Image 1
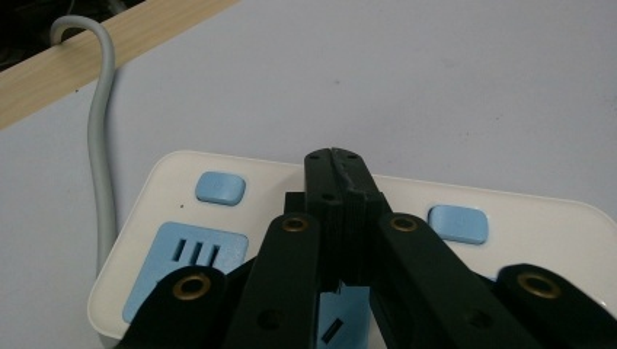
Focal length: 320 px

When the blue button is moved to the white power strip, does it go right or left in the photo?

right

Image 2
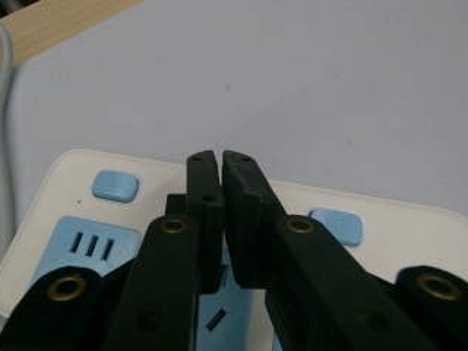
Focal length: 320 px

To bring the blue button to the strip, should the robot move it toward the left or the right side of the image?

right

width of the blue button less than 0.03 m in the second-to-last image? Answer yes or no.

Yes.

